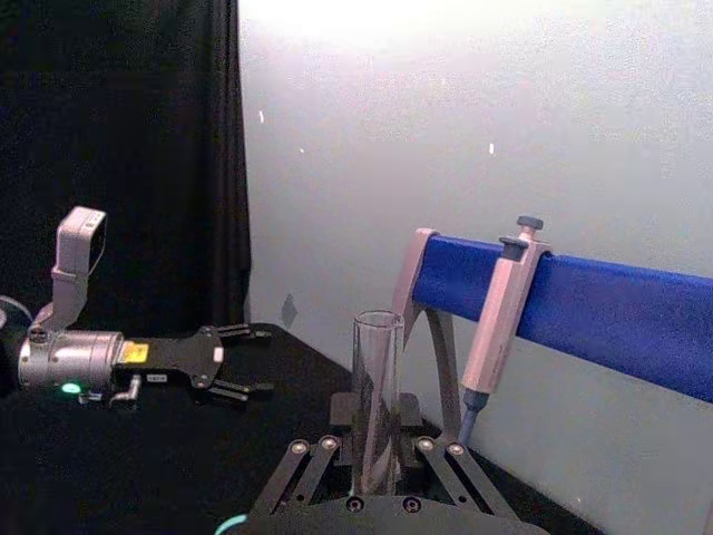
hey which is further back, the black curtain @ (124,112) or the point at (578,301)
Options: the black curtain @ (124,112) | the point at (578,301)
the black curtain @ (124,112)
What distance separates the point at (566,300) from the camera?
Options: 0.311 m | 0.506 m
0.311 m
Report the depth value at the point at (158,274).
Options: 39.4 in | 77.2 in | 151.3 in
39.4 in
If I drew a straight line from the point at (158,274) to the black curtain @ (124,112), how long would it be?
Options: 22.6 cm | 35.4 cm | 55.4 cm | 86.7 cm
35.4 cm
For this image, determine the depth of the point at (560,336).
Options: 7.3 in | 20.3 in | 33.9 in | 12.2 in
12.2 in
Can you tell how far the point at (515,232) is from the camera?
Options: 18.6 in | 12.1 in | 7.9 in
18.6 in
